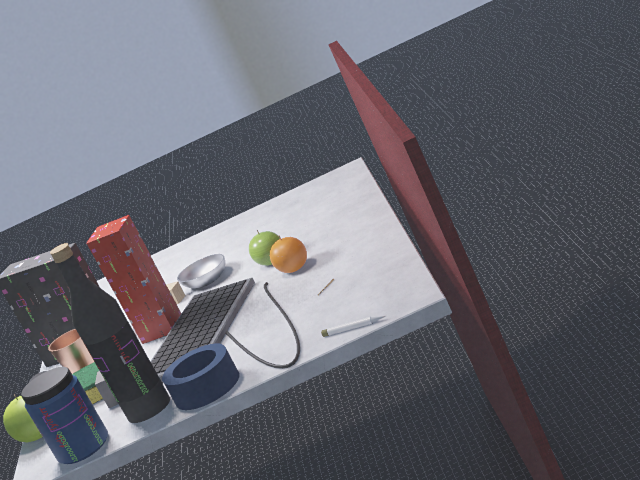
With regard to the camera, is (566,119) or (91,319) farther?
(566,119)

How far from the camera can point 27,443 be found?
6.736 feet

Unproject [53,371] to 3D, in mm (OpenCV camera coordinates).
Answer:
(-415, 205, 1918)

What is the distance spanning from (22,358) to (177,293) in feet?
7.85

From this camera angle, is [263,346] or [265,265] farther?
[265,265]

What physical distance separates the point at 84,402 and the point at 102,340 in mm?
102

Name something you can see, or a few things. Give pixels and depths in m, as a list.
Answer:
- bottle (112, 343): 1.887 m

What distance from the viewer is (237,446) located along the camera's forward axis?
3.21 meters

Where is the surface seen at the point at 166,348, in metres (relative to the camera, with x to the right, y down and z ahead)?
(-0.264, 0.187, 2.122)

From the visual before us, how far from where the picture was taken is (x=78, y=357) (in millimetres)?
2175

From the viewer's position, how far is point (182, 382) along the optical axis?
6.160ft

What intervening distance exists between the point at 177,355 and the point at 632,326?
127.5 centimetres

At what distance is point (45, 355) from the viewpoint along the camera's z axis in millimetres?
2331

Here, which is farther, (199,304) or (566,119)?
(566,119)

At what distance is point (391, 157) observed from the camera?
222.4 cm

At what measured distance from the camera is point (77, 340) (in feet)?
7.11

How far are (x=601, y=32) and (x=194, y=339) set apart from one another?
3.48 m

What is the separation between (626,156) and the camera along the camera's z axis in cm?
382.5
